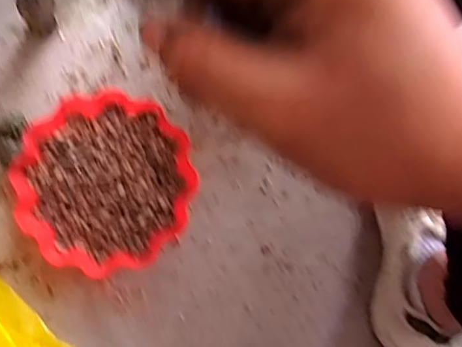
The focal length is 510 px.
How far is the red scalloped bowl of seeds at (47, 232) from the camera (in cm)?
69.7
